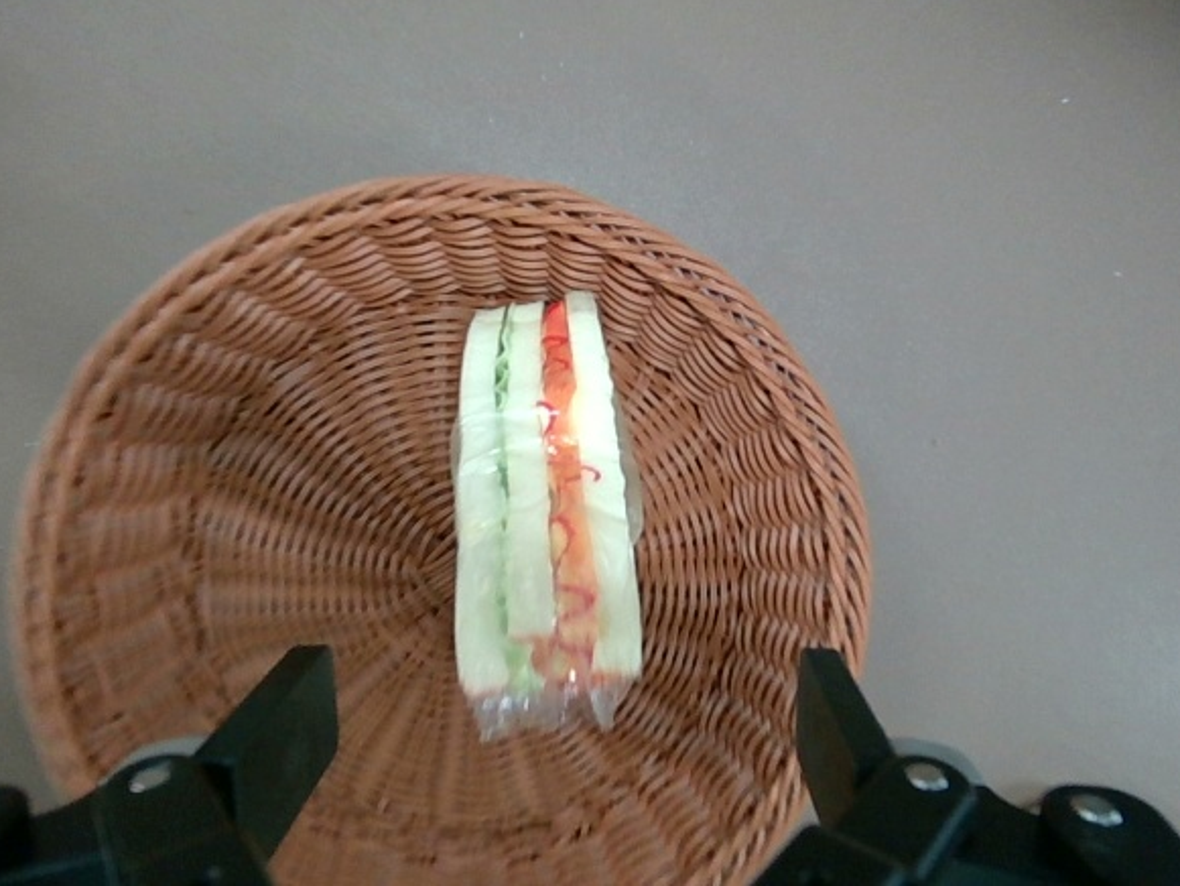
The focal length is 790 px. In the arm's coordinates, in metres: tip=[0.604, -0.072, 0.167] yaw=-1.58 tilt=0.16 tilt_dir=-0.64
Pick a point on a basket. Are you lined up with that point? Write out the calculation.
Basket: pixel (240, 498)
Where the gripper would land: (568, 603)
Error right in the picture: about -0.125 m
Error up in the picture: about 0.015 m
Picture right, in the arm's axes = (cos(yaw), sin(yaw)) = (cos(-1.58), sin(-1.58)) = (-0.009, -1.000)
Picture up, in the arm's axes = (-sin(yaw), cos(yaw)) = (1.000, -0.009)
Move = error right * picture right + error up * picture up = -0.125 * (-0.009, -1.000) + 0.015 * (1.000, -0.009) = (0.016, 0.125) m
Goal = tip + move = (0.604, -0.072) + (0.016, 0.125) = (0.620, 0.053) m
Length of the move = sqrt(0.016^2 + 0.125^2) = 0.126 m
Lined up (within 0.02 m)? 0.126 >= 0.02, so no
